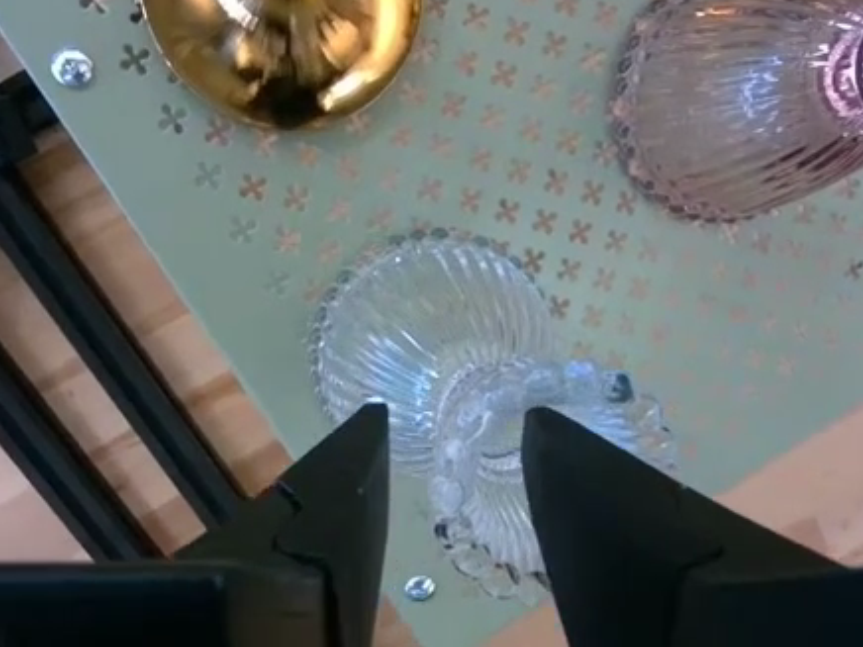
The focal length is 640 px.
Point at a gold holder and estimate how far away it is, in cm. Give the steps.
Pixel: (284, 30)
Edge pixels: (157, 43), (410, 43)
Apparent span = 410 - 157 = 253 px
True span ≈ 5.9 cm
Depth = focal length × true span / apparent span = 640 × 5.9 / 253 = 14.9 cm
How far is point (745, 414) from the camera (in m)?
0.198
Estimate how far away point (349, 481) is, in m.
0.076
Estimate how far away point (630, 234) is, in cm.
18.2
